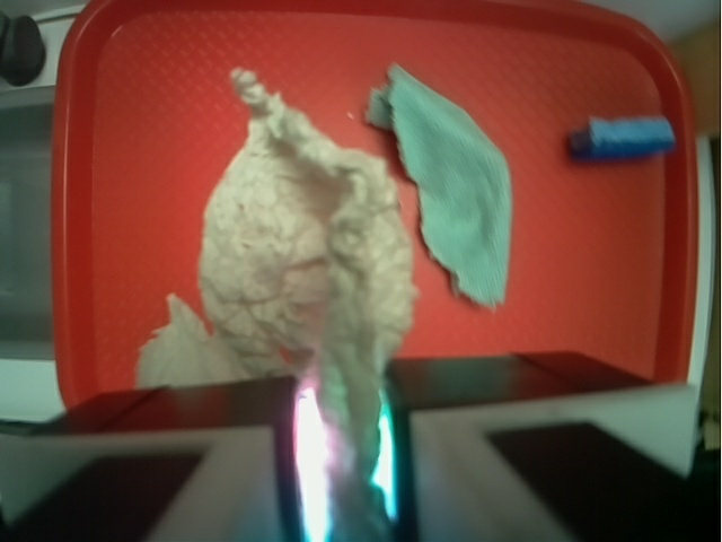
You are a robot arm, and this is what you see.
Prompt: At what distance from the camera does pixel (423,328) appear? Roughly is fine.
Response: approx. 9 in

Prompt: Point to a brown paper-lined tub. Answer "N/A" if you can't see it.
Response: N/A

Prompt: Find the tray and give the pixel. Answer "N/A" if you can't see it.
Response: (137,137)

